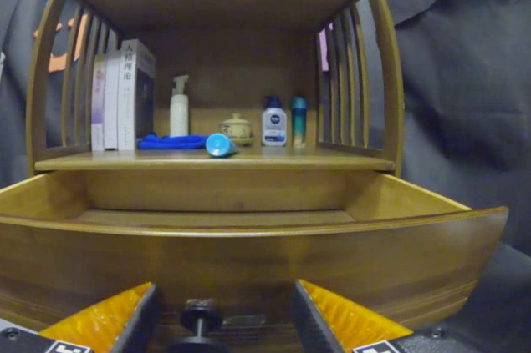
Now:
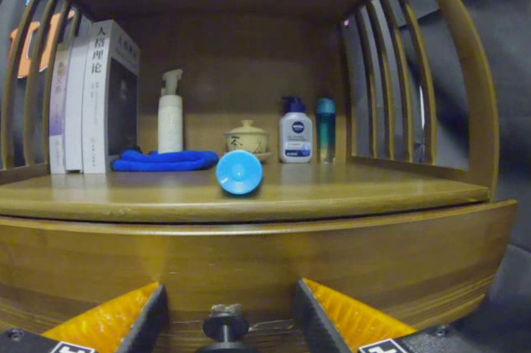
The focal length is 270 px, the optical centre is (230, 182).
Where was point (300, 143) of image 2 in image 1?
[277, 131]
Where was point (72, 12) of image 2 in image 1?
[102, 27]
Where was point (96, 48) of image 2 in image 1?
[126, 61]
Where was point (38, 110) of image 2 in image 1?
[81, 105]
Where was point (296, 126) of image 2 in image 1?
[273, 118]
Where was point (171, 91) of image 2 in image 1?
[179, 91]
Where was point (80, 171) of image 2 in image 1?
[115, 149]
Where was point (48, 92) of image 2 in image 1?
[89, 91]
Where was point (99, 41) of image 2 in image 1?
[128, 55]
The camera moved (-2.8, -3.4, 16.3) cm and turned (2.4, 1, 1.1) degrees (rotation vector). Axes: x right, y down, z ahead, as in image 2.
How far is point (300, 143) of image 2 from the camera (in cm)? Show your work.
Same point in image 1: (277, 131)
Lens distortion: too large to triangulate
Depth by eye ≈ 47.0 cm
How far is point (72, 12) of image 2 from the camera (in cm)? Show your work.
Same point in image 1: (102, 27)
Lens distortion: too large to triangulate
Depth by eye ≈ 32.1 cm
